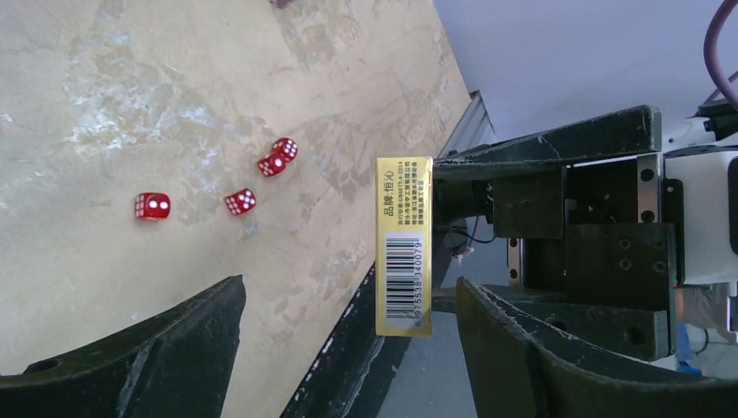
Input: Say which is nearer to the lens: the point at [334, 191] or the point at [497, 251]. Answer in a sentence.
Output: The point at [334, 191] is nearer the lens.
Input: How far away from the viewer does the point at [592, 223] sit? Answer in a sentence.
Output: The point at [592, 223] sits about 21 centimeters away.
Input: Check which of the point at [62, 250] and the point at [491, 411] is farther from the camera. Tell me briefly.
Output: Looks like the point at [62, 250].
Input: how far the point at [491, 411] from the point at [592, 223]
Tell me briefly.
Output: 14 centimeters or so.
